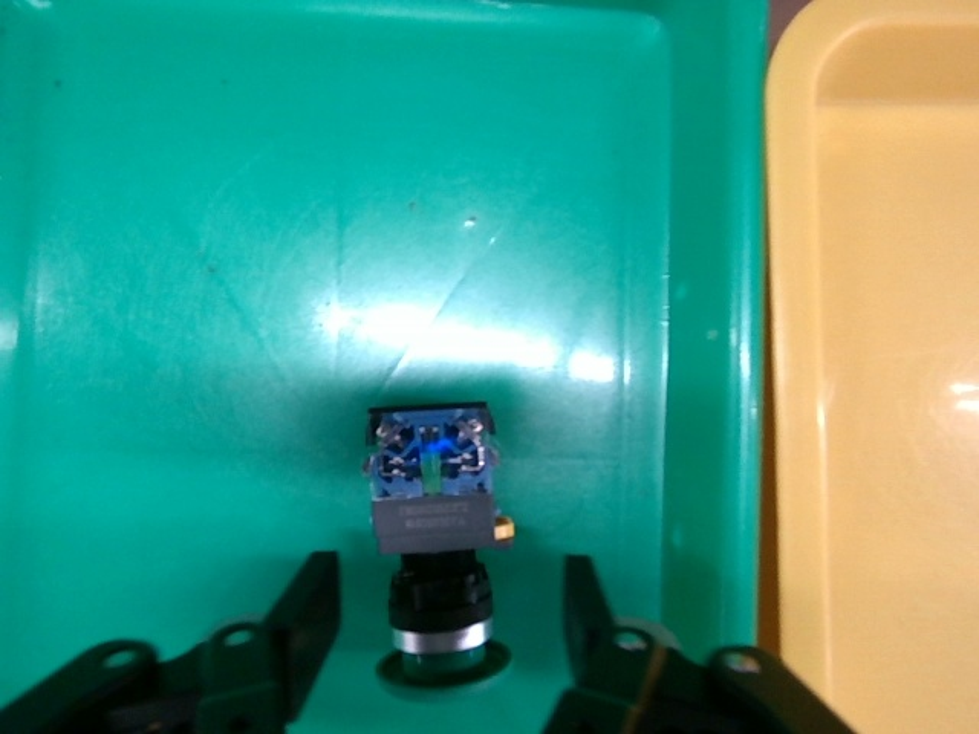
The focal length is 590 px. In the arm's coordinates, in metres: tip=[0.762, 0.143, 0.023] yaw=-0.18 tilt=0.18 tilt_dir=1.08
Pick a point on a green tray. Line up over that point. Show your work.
Green tray: at (291, 214)
Spot straight below the gripper: (454, 584)
Offset right in the image: about -0.050 m
Offset up in the image: about 0.110 m
Image right, in the arm's axes = (cos(yaw), sin(yaw)) = (cos(-0.18), sin(-0.18)) = (0.984, -0.179)
Image up, in the arm's axes = (-sin(yaw), cos(yaw)) = (0.179, 0.984)
Move = offset right * image right + offset up * image up = -0.050 * (0.984, -0.179) + 0.110 * (0.179, 0.984) = (-0.030, 0.117) m
Goal = tip + move = (0.762, 0.143) + (-0.030, 0.117) = (0.732, 0.260) m
Length of the move = sqrt((-0.030)^2 + 0.117^2) = 0.121 m
Lined up before the move (within 0.02 m)? 0.121 >= 0.02, so no
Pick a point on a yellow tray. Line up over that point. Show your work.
Yellow tray: at (875, 77)
Spot straight below the gripper: (454, 584)
Offset right in the image: about 0.138 m
Offset up in the image: about 0.154 m
Image right, in the arm's axes = (cos(yaw), sin(yaw)) = (cos(-0.18), sin(-0.18)) = (0.984, -0.179)
Image up, in the arm's axes = (-sin(yaw), cos(yaw)) = (0.179, 0.984)
Move = offset right * image right + offset up * image up = 0.138 * (0.984, -0.179) + 0.154 * (0.179, 0.984) = (0.163, 0.127) m
Goal = tip + move = (0.762, 0.143) + (0.163, 0.127) = (0.925, 0.270) m
Length of the move = sqrt(0.163^2 + 0.127^2) = 0.207 m
Lined up before the move (within 0.02 m)? 0.207 >= 0.02, so no
